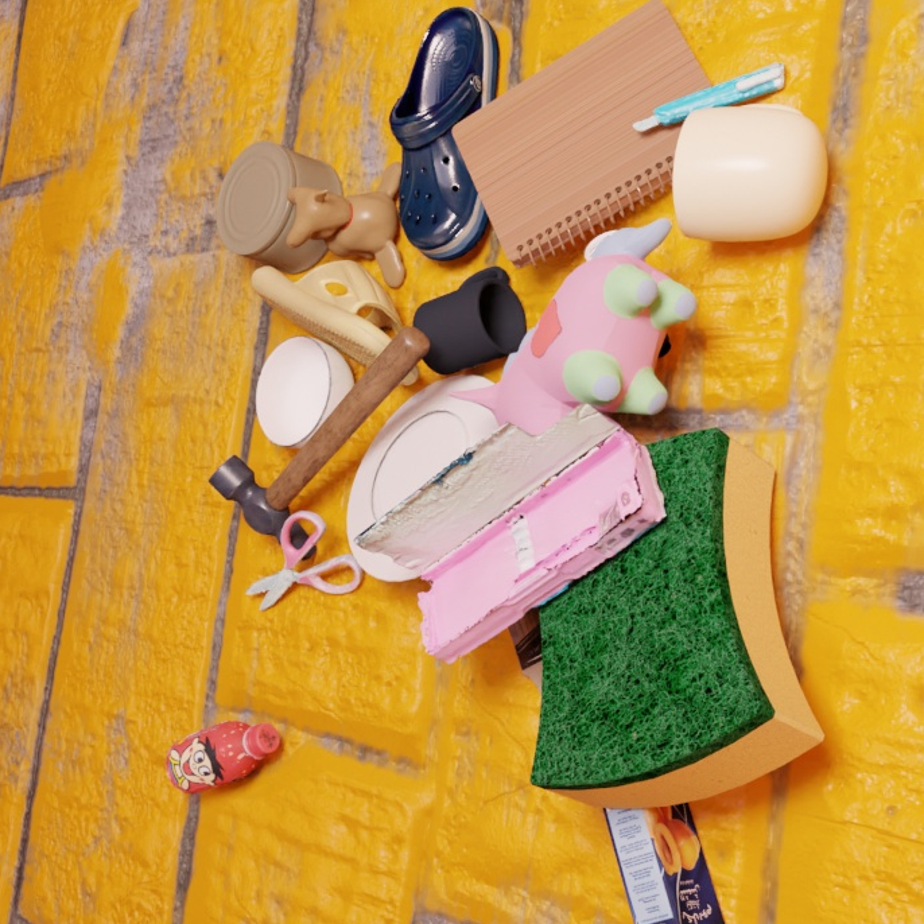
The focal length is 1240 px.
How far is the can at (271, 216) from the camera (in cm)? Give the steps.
Edges: (216, 206), (327, 249)
Real size across the line of sight: about 12.9 cm
Size in the image = sqrt((327 - 216)^2 + (249 - 206)^2) = 119 px
Distance from the camera = focal length * real size / size in the image = 1240 * 12.9 / 119 = 134.4 cm
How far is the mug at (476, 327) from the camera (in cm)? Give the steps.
Edges: (423, 360), (524, 312)
Real size across the line of sight: about 10.2 cm
Size in the image = sqrt((524 - 423)^2 + (360 - 312)^2) = 112 px
Distance from the camera = focal length * real size / size in the image = 1240 * 10.2 / 112 = 112.9 cm
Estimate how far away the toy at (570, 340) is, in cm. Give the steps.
Edges: (670, 221), (497, 420)
Real size across the line of sight: about 20.9 cm
Size in the image = sqrt((670 - 497)^2 + (420 - 221)^2) = 264 px
Distance from the camera = focal length * real size / size in the image = 1240 * 20.9 / 264 = 98.2 cm
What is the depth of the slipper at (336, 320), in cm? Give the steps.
Edges: (261, 266), (379, 355)
Real size across the line of sight: about 14.7 cm
Size in the image = sqrt((379 - 261)^2 + (355 - 266)^2) = 148 px
Distance from the camera = focal length * real size / size in the image = 1240 * 14.7 / 148 = 123.2 cm
